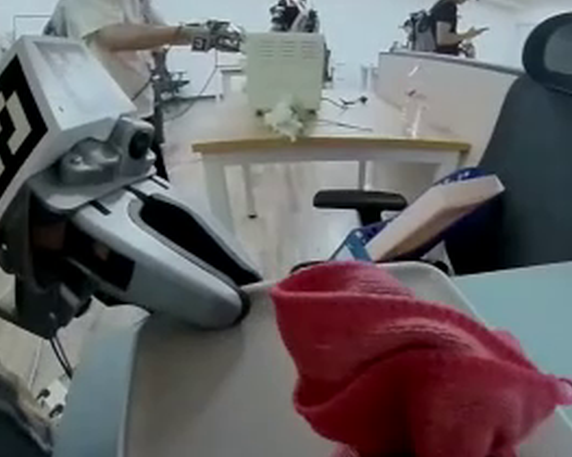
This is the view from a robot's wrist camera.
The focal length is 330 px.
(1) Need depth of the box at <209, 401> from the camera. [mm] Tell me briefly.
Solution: The depth of the box at <209, 401> is 159 mm.
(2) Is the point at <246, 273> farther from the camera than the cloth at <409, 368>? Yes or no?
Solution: yes
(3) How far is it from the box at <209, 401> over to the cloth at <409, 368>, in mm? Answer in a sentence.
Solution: The 3D distance between the box at <209, 401> and the cloth at <409, 368> comes to 114 mm.
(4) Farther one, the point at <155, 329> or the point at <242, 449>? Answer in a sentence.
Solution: In this photo, of the point at <155, 329> and the point at <242, 449>, the more distant one is the point at <155, 329>.
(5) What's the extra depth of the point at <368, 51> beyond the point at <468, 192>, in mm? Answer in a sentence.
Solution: The range offset of the point at <368, 51> beyond the point at <468, 192> is 4629 mm.
